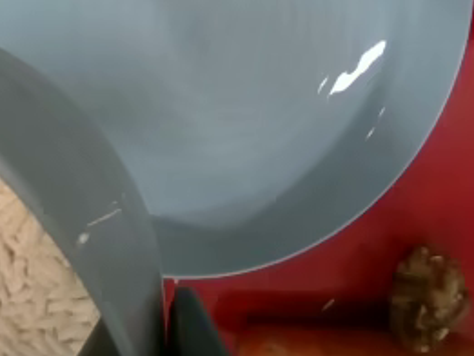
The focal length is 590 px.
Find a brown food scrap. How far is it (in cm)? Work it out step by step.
Pixel: (427, 295)
Endpoints: (429, 249), (429, 351)
Apparent size = 351 - 249 = 102 px
Real size ~ 4.4 cm
Depth = focal length * real size / apparent size = 590 * 4.4 / 102 = 25.5 cm
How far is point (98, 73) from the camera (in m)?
0.208
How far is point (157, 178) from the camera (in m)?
0.227
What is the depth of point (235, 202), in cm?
23.8
